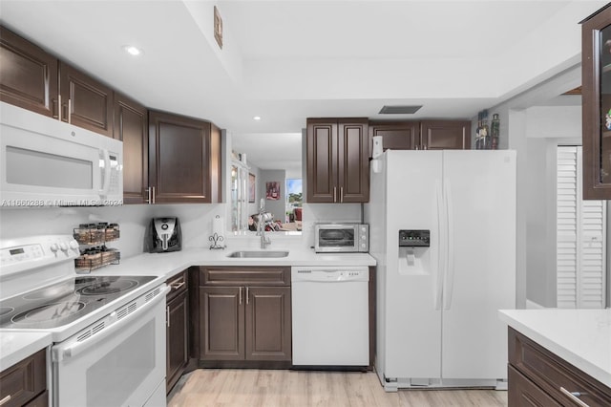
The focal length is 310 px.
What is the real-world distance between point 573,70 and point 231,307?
2770mm

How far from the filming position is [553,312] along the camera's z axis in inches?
51.8

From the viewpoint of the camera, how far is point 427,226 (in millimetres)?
2211

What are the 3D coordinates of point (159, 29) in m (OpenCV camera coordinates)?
(-0.64, -0.76, 1.36)

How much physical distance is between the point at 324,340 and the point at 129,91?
230 cm

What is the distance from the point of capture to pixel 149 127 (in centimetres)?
251

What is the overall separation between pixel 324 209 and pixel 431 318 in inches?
54.7

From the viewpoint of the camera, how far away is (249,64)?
7.58ft

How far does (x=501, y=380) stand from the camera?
2246 mm

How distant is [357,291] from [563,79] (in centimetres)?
194

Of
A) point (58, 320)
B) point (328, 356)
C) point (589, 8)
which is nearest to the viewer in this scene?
point (58, 320)

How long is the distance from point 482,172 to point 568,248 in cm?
201

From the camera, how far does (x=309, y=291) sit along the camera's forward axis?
2.44 metres

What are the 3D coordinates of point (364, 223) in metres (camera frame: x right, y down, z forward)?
(0.57, 0.19, 3.03)

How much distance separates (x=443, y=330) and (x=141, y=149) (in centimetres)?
262

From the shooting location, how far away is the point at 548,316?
127 centimetres

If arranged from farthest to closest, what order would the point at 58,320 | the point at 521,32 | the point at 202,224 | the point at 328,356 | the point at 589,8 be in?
1. the point at 202,224
2. the point at 328,356
3. the point at 521,32
4. the point at 589,8
5. the point at 58,320

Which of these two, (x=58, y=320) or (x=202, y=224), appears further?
(x=202, y=224)

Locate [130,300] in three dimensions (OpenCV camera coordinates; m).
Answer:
(-0.88, 0.49, 1.56)

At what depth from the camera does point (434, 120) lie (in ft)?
9.23

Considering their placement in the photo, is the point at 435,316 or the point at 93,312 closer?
the point at 93,312

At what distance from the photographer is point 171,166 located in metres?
2.62

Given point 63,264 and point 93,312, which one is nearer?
point 93,312
